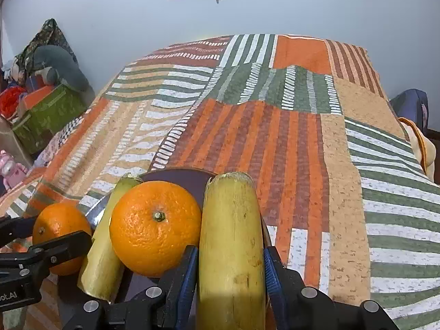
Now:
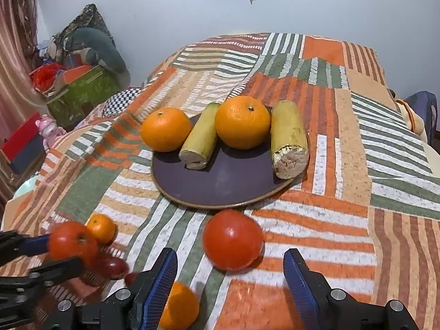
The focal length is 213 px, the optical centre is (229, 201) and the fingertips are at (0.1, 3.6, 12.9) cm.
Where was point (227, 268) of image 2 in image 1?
out of view
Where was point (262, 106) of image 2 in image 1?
[183, 203]
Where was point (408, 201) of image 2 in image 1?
out of view
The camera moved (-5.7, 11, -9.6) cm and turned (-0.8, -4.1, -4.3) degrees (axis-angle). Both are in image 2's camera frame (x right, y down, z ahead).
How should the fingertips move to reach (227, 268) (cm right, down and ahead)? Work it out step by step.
In image 1: out of view, so can't triangulate
Depth ≈ 14.8 cm
Right of the camera = (x - centre x) × depth / focal length = (227 - 229) × 14.8 / 213 = -0.1 cm
Down from the camera = (y - centre y) × depth / focal length = (268 - 201) × 14.8 / 213 = 4.7 cm
From the fingertips = (right, down, depth) - fingertips = (-0.1, 4.7, 14.8) - (0.1, 3.6, 12.9) = (-0.2, 1.1, 1.9) cm
Would the fingertips close on that exact spot? no
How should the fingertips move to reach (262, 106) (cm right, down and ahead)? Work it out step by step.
In image 1: (183, 203)
Lens distortion: too large to triangulate
Depth ≈ 22.5 cm
Right of the camera ≈ 3.8 cm
Down from the camera ≈ -10.9 cm
From the fingertips = (right, down, depth) - fingertips = (3.8, -10.9, 22.5) - (0.1, 3.6, 12.9) = (3.7, -14.5, 9.6) cm
Would the fingertips close on that exact spot? no
